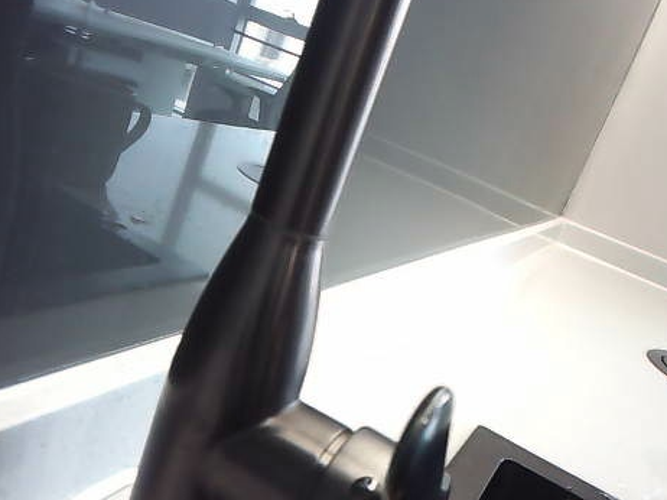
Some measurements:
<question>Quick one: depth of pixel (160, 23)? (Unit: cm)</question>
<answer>24.5 centimeters</answer>
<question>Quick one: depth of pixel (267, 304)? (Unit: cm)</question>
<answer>18.8 centimeters</answer>
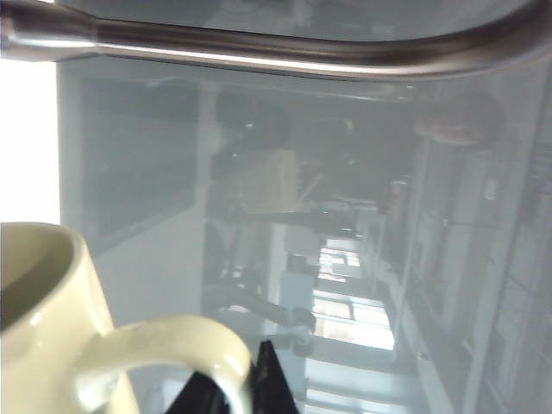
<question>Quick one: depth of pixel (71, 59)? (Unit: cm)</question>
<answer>27.9 centimeters</answer>
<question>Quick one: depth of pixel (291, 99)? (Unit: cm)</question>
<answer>33.2 centimeters</answer>
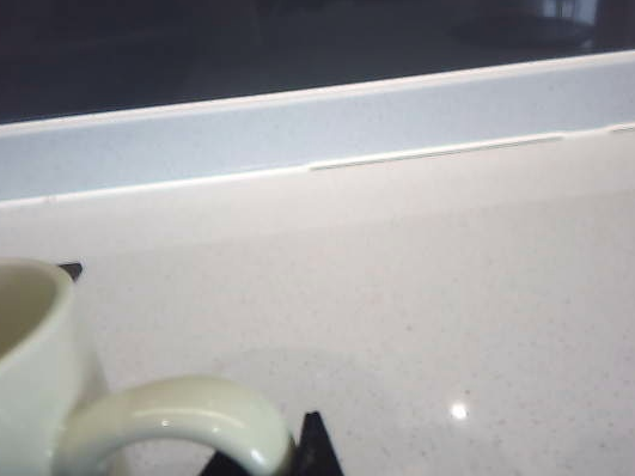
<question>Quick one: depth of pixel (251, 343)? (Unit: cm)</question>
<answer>24.5 centimeters</answer>
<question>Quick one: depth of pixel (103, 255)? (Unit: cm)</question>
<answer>33.1 centimeters</answer>
